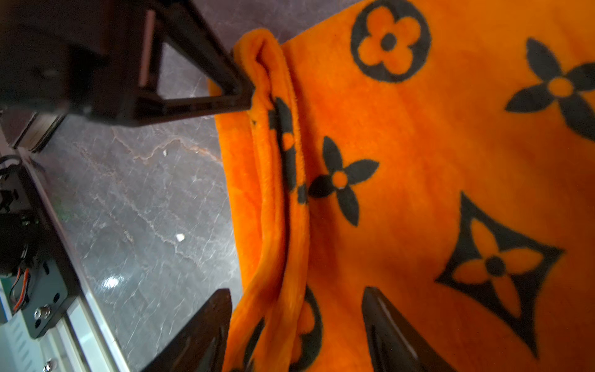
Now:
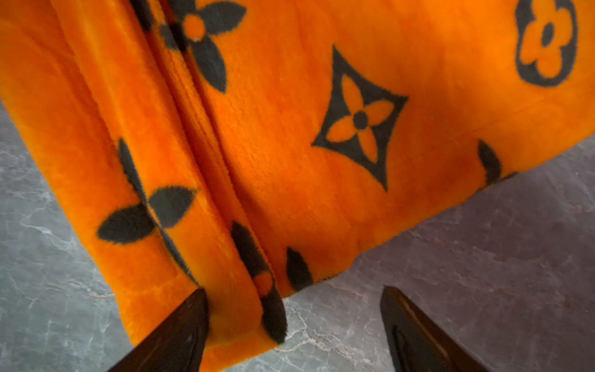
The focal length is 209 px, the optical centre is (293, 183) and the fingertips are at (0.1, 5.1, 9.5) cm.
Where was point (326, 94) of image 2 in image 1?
[452, 235]
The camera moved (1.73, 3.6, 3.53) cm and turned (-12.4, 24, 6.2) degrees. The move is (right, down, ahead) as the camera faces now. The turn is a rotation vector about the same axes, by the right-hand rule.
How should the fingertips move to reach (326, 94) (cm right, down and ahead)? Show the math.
In image 1: (452, 235)
Lens distortion: small, but non-square pixels can throw off triangulation
Depth by eye ~ 11.3 cm
Right of the camera ~ 1.8 cm
Down from the camera ~ -4.5 cm
From the fingertips = (right, down, depth) - fingertips = (1.8, -4.5, 11.3) - (0.1, 5.1, 9.5) = (1.7, -9.6, 1.8) cm
Between the fingers? no
